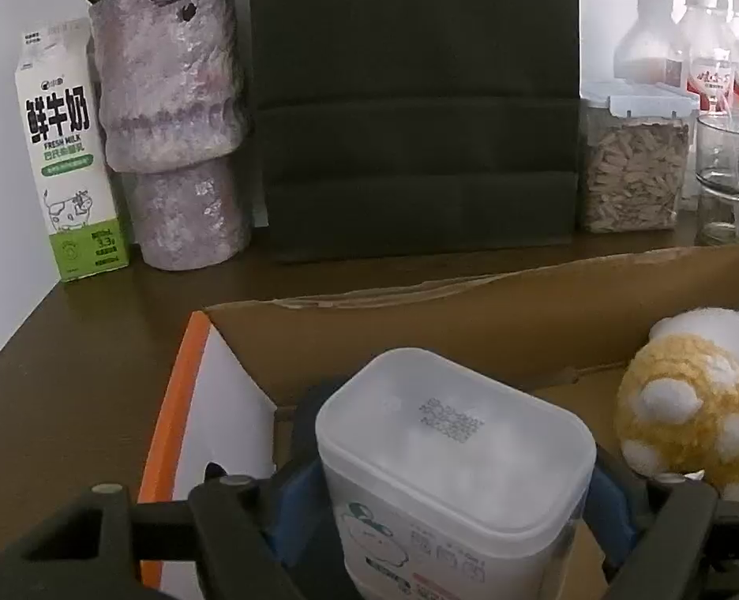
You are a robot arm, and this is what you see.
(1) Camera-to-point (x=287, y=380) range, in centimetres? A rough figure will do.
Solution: 30 cm, roughly.
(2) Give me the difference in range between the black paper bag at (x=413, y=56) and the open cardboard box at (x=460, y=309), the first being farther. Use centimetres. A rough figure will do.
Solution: It's 13 cm farther away.
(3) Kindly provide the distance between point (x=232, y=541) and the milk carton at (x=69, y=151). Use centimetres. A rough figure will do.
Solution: 49 cm or so.
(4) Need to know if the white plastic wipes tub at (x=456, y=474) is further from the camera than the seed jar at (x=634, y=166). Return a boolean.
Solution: false
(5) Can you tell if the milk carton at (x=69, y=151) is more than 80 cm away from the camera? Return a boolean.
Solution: false
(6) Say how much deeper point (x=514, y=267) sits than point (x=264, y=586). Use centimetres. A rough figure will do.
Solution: Roughly 39 cm farther from the camera.
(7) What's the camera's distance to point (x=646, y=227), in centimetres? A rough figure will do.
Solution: The depth is 49 cm.
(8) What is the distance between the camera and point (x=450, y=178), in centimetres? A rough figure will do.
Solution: 46 cm from the camera.
